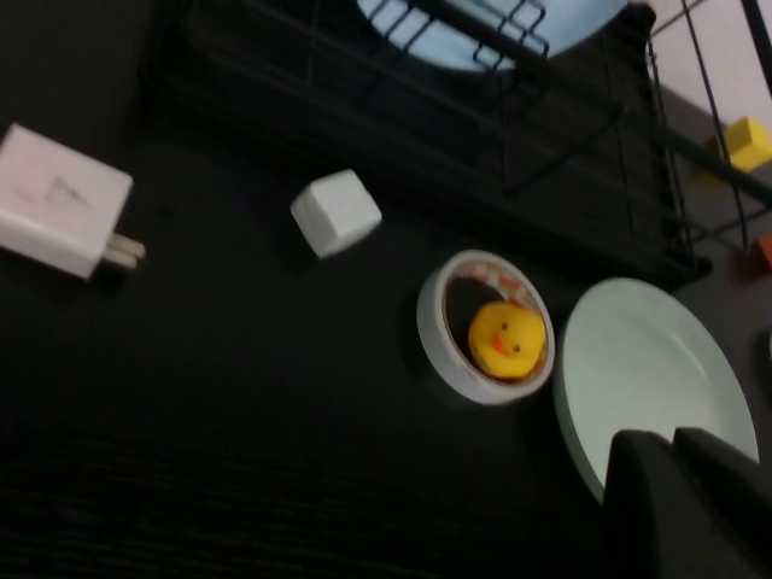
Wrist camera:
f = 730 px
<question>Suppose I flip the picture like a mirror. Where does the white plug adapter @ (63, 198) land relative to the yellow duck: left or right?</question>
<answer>right</answer>
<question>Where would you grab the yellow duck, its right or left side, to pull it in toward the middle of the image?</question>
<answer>left</answer>
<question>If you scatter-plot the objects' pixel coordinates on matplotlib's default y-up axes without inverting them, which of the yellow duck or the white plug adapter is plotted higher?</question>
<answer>the yellow duck</answer>
